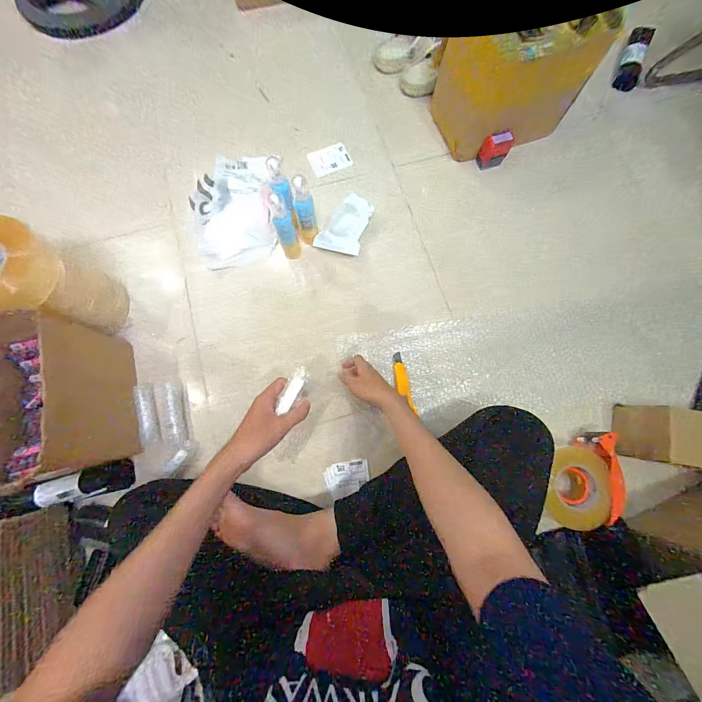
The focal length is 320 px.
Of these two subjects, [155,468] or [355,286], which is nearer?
[155,468]

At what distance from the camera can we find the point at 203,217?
0.774 metres

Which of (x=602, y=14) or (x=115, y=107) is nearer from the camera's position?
(x=602, y=14)

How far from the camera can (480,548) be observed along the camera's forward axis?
1.170 feet

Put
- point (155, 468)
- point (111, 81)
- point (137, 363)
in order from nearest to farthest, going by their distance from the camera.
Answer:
1. point (155, 468)
2. point (137, 363)
3. point (111, 81)

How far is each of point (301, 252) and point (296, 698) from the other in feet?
2.451

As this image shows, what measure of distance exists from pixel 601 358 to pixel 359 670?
0.721m

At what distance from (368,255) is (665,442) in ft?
2.342

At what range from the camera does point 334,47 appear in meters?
0.972

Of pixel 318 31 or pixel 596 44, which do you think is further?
pixel 318 31

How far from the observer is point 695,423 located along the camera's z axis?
1.877 ft

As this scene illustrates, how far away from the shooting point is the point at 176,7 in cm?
97.6

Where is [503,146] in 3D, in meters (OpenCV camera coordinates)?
(0.385, -0.515, 0.799)

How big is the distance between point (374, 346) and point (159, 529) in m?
0.505

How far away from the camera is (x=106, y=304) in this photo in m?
0.683

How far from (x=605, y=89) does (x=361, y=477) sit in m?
1.256

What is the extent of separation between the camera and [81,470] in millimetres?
609

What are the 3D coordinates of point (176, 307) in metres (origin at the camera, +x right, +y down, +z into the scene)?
(-0.410, -0.103, 0.746)

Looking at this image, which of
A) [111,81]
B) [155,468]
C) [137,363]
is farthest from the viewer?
[111,81]

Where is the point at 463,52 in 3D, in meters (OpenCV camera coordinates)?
(0.275, -0.731, 0.779)

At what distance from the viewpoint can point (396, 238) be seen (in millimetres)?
783

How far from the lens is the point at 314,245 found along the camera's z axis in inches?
30.27

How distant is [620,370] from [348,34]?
3.909 feet
